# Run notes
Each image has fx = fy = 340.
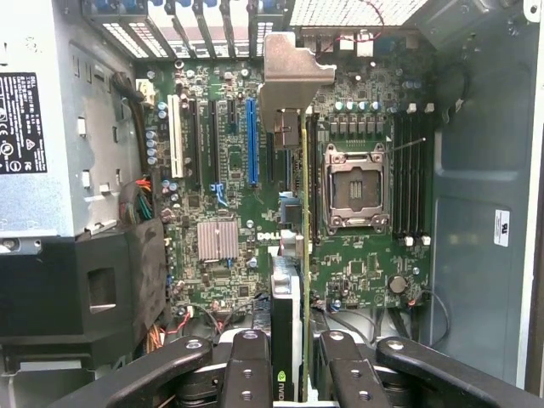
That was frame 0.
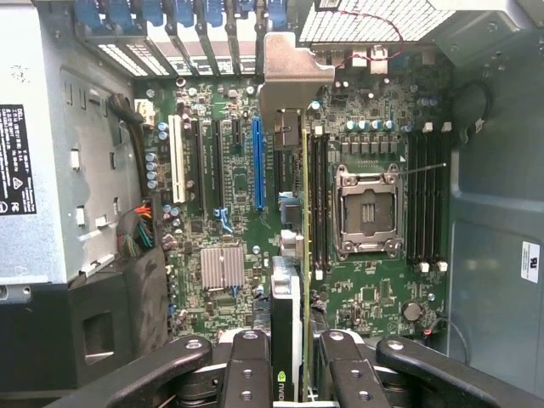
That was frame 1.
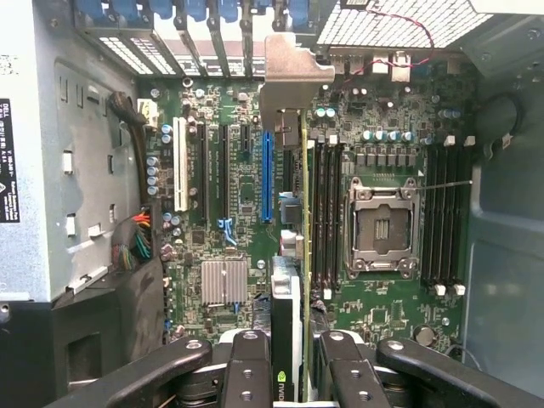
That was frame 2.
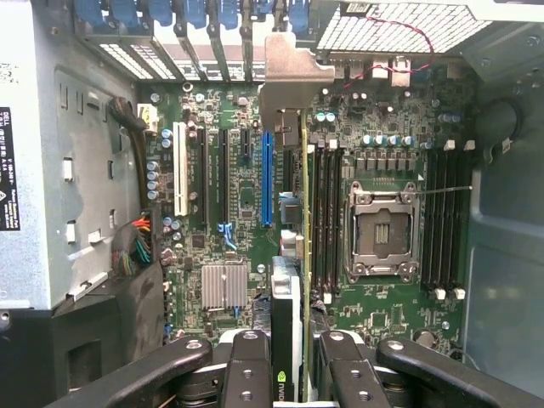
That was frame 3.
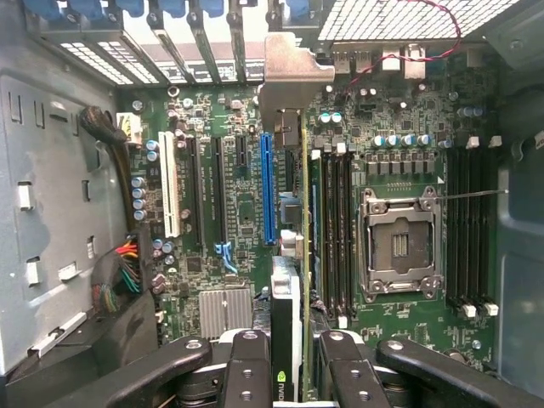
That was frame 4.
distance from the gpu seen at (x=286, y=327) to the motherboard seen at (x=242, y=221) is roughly 17.1 centimetres
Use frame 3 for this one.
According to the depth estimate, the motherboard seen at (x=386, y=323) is 34.6 centimetres from the camera.
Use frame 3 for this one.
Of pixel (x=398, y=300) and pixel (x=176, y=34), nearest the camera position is pixel (x=176, y=34).
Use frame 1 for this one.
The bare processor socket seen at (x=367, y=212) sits 35.6 centimetres from the camera.
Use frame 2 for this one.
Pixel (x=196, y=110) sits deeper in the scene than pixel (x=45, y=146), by 13.6 centimetres.
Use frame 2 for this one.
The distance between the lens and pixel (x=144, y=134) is 31.0 centimetres.
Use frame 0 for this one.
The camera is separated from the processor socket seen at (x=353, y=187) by 37.7 centimetres.
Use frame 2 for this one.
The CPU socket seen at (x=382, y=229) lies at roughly 33.3 centimetres from the camera.
